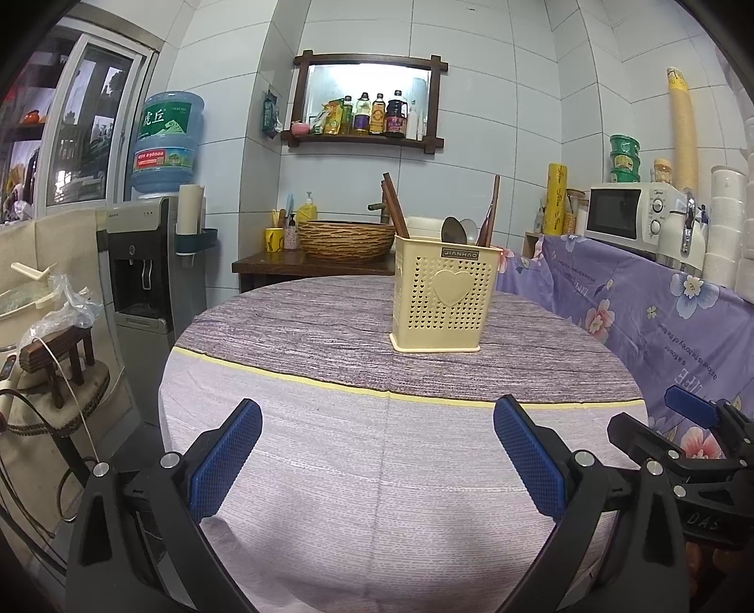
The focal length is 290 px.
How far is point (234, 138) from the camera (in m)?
0.840
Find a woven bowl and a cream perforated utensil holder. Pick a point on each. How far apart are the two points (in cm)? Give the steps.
Woven bowl: pixel (344, 241), depth ≈ 95.2 cm
Cream perforated utensil holder: pixel (443, 282), depth ≈ 36.5 cm
Difference across the image ≈ 28.7 cm
Depth difference = 95.2 − 36.5 = 58.7 cm
Straight-line distance = √(difference across the image² + depth difference²) = √(28.7² + 58.7²) = 65.3 cm
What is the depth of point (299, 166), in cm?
124.3
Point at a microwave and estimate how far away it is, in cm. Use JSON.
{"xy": [616, 222], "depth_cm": 75.0}
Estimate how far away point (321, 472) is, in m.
0.194
